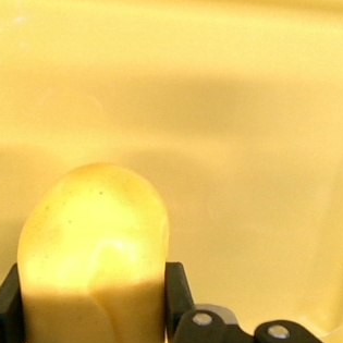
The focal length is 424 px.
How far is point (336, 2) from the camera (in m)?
0.21
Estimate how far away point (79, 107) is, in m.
0.20
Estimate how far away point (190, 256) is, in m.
0.25
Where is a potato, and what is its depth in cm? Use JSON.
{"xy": [95, 259], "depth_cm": 12.7}
